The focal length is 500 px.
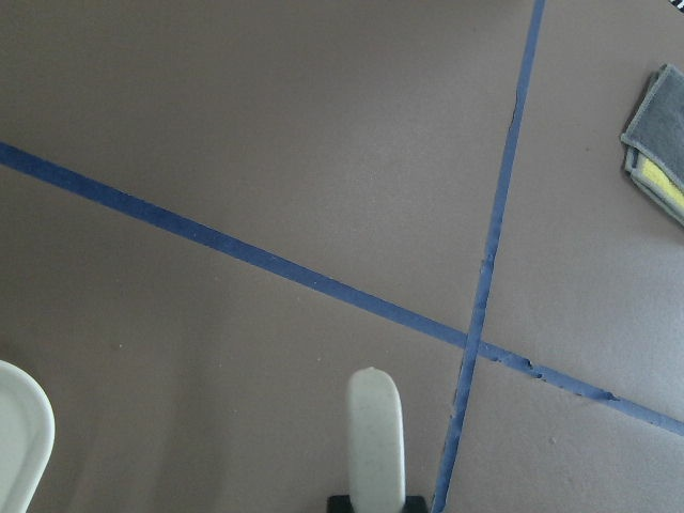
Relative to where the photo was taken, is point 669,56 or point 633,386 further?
point 669,56

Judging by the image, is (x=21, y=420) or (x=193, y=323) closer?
(x=21, y=420)

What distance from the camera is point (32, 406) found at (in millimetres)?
213

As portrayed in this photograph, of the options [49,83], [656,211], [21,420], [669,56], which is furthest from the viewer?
[669,56]

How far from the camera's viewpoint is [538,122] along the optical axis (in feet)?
1.245

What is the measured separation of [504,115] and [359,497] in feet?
0.987

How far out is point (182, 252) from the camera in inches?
10.07

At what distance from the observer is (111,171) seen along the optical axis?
0.816 ft

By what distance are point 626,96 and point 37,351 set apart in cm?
47.5

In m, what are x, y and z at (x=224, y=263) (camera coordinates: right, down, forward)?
(-0.062, 0.002, 0.264)

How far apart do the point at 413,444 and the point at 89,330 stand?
18.6 centimetres

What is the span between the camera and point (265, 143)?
0.936ft

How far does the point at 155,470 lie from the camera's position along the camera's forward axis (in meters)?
0.234

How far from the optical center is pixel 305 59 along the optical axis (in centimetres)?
30.5

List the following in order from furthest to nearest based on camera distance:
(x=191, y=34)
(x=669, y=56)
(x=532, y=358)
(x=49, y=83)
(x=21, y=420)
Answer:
(x=669, y=56), (x=532, y=358), (x=191, y=34), (x=49, y=83), (x=21, y=420)

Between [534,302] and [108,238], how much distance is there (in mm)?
272

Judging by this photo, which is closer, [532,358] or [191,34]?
[191,34]

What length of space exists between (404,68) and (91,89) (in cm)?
19.4

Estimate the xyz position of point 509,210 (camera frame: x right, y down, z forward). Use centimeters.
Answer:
(11.8, -3.5, 35.2)

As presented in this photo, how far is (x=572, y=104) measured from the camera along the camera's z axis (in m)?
0.399

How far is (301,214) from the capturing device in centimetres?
28.7

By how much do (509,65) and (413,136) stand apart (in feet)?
0.376

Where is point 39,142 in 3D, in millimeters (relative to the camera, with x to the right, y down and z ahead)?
(-146, -56, 238)
